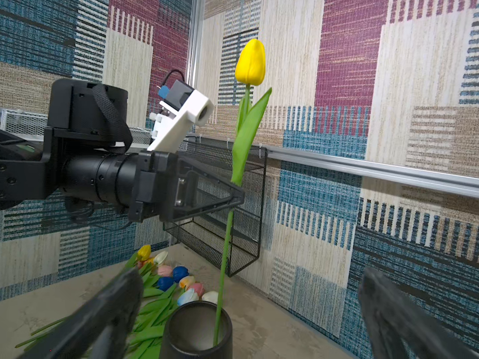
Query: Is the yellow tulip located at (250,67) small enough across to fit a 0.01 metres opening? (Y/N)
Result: N
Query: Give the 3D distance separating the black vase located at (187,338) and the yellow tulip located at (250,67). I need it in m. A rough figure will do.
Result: It comes to 0.29 metres.
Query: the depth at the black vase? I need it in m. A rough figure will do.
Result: It's 0.26 metres away.
